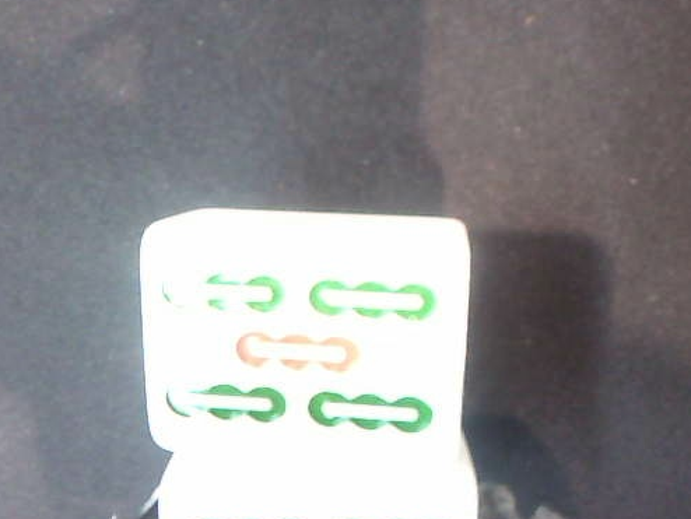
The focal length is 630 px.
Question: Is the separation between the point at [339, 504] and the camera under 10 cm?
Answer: yes

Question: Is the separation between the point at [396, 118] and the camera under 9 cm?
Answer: no

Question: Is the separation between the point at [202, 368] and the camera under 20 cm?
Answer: yes

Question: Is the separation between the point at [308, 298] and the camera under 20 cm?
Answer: yes

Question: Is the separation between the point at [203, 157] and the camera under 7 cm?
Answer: no

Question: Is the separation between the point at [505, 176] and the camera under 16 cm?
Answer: yes

